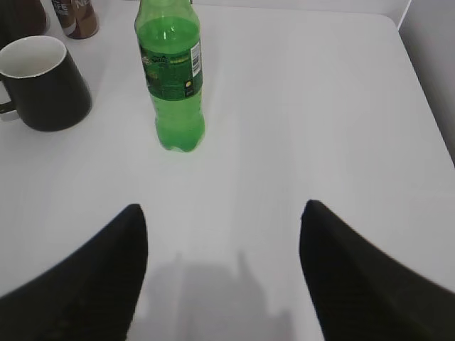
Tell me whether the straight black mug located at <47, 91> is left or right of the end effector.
left
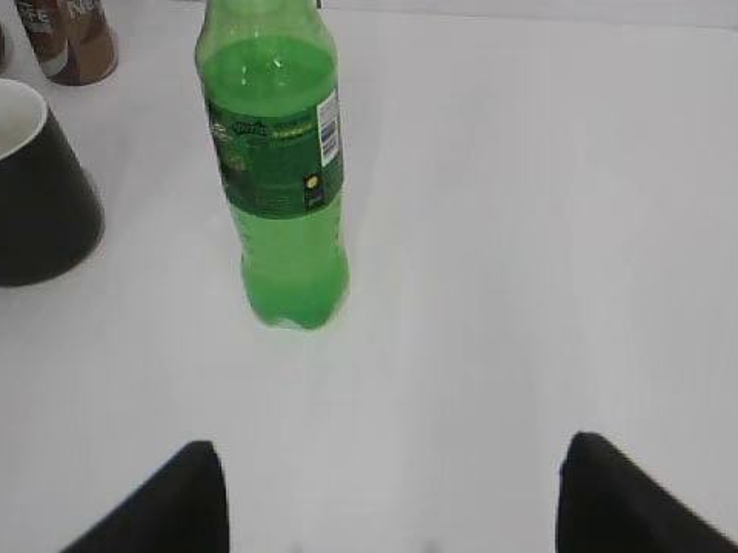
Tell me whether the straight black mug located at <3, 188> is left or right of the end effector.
left
